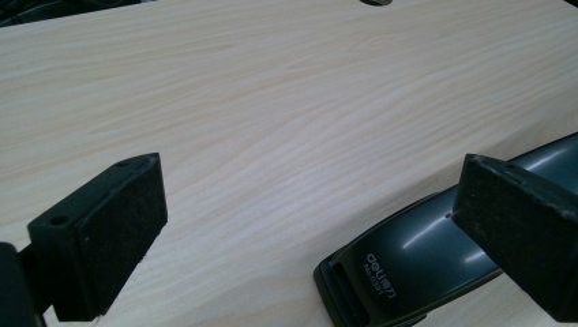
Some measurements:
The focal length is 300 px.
Between the point at 405,232 and the point at 262,243, the one closer to the camera is the point at 405,232.
In camera coordinates, the point at 259,250 has a depth of 18.6 centimeters.
The point at 416,100 lies at roughly 27.5 centimeters from the camera.
Of the two, the point at 492,30 and the point at 537,239, the one nearest the camera is the point at 537,239.
The 3D distance between the point at 259,250 and the point at 479,74 comes to 28.7 centimeters.
As the crow flies, the point at 262,243 to the point at 405,232 is 8.6 centimeters.
In this image, the depth of the point at 479,74 is roughly 30.4 centimeters.
